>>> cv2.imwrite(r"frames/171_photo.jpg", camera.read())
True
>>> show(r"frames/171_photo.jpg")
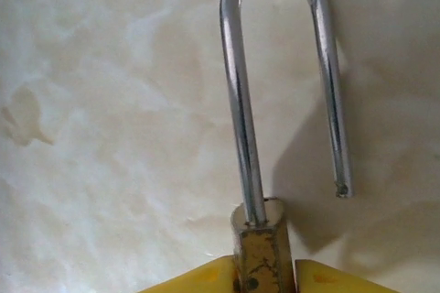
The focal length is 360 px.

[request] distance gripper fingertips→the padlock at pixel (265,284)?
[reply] Something like 1.5cm.
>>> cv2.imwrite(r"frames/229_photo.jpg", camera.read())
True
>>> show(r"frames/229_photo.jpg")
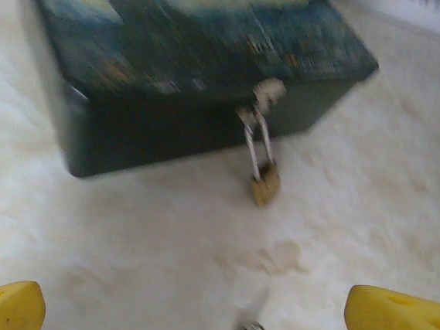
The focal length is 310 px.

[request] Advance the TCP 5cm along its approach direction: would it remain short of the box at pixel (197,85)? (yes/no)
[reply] yes
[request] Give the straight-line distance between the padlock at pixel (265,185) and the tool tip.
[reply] 15.0cm away.
